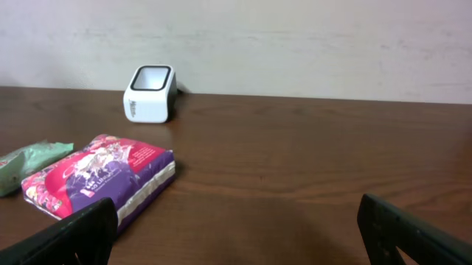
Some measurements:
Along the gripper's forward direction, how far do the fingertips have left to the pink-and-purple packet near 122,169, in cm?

roughly 15.8 cm

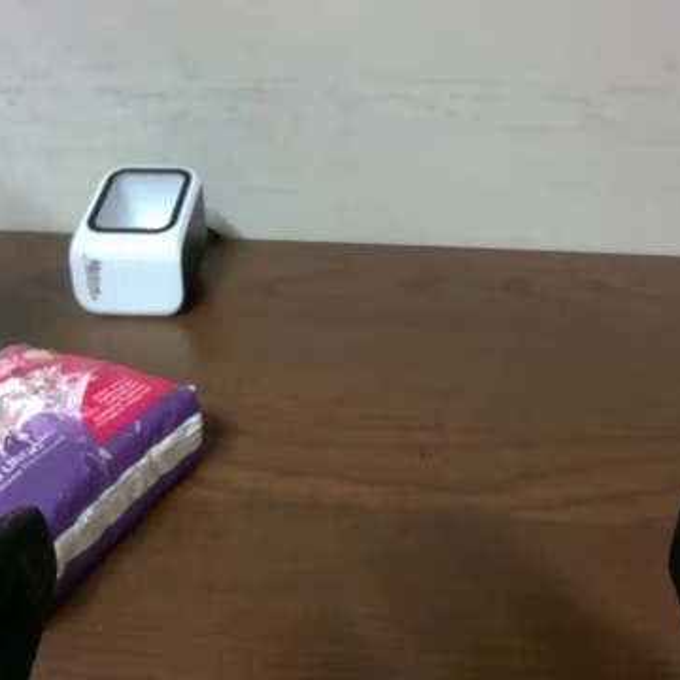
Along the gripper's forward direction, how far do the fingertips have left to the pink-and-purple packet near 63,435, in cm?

roughly 15.8 cm

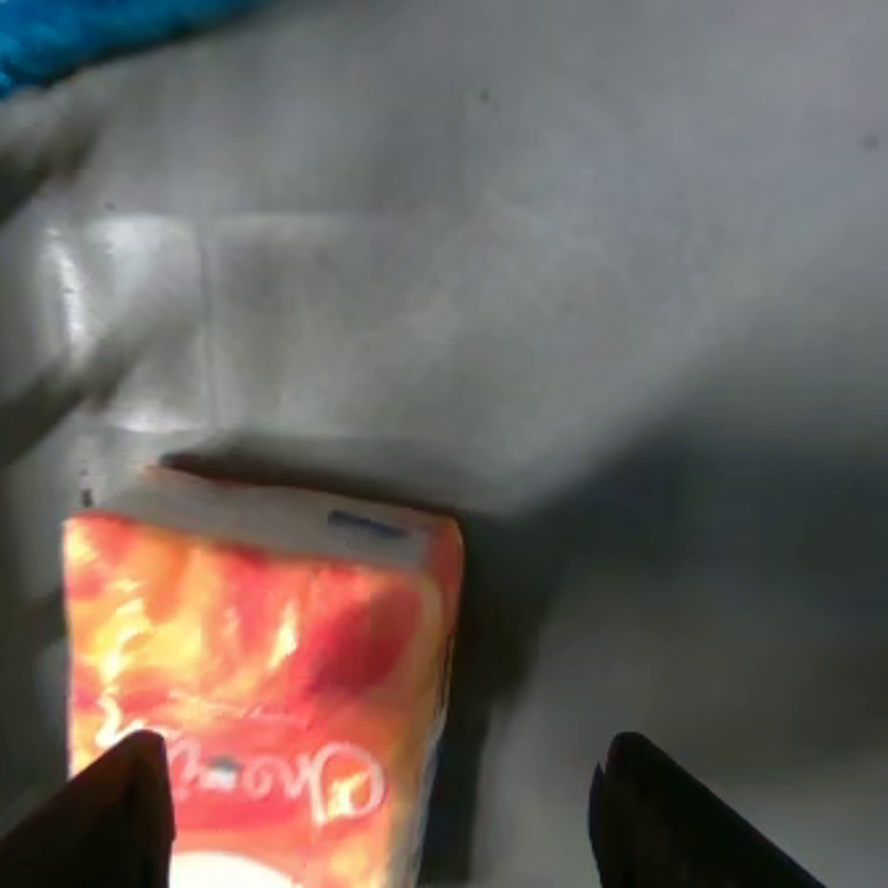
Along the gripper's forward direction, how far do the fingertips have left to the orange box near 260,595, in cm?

roughly 2.3 cm

